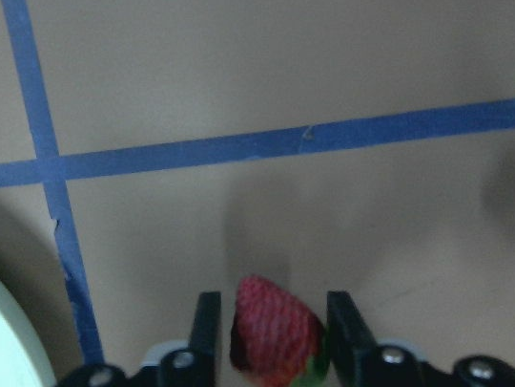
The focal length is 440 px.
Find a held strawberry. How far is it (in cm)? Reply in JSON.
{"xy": [277, 341], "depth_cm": 13.9}
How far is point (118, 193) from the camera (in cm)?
17.0
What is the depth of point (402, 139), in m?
0.15
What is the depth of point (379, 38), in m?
0.15
